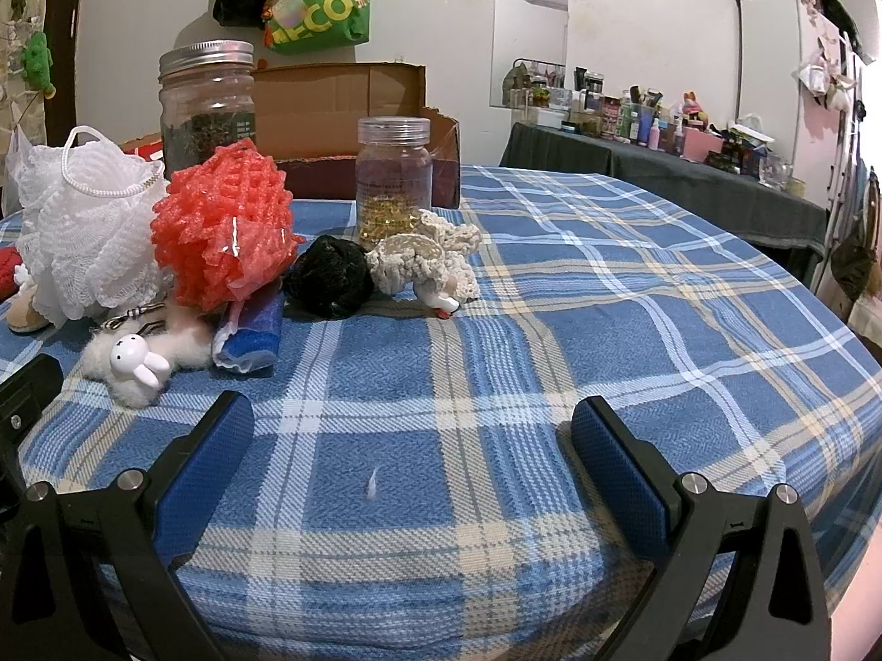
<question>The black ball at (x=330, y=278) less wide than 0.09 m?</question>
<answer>yes</answer>
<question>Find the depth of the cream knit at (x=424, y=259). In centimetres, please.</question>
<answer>15.3 cm</answer>
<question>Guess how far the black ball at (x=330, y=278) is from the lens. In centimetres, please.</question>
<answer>15.3 cm</answer>
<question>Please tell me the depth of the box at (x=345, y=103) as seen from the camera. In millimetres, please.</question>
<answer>495 mm</answer>
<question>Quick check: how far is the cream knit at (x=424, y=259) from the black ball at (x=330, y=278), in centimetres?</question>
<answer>3.8 cm</answer>
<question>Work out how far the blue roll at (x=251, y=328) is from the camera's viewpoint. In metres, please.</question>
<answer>0.126 m</answer>
